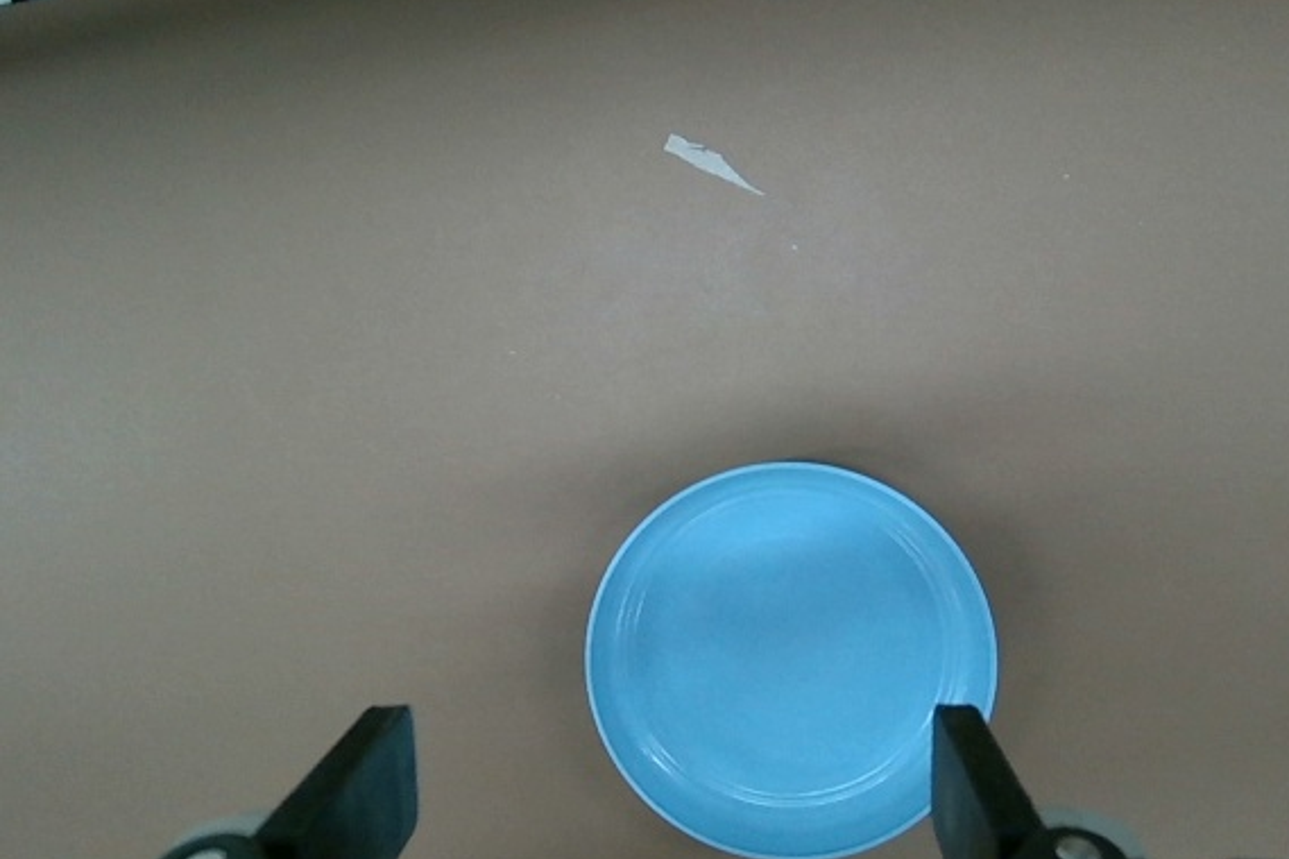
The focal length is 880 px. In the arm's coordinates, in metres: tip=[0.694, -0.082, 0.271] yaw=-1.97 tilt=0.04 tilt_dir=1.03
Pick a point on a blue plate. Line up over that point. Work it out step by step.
Blue plate: pixel (787, 619)
Going straight down, the gripper lands at: (733, 479)
Gap right in the image ≈ 0.024 m
Gap up in the image ≈ -0.076 m
Image right, in the arm's axes = (cos(yaw), sin(yaw)) = (cos(-1.97), sin(-1.97)) = (-0.389, -0.921)
Image up, in the arm's axes = (-sin(yaw), cos(yaw)) = (0.921, -0.389)
Move = gap right × image right + gap up × image up = 0.024 × (-0.389, -0.921) + (-0.076) × (0.921, -0.389) = (-0.079, 0.007) m
New position = tip + move = (0.694, -0.082) + (-0.079, 0.007) = (0.615, -0.075) m
Distance to move = √((-0.079)² + 0.007²) = 0.079 m
Lined up to begin with (within 0.02 m)? 0.079 ≥ 0.02, so no
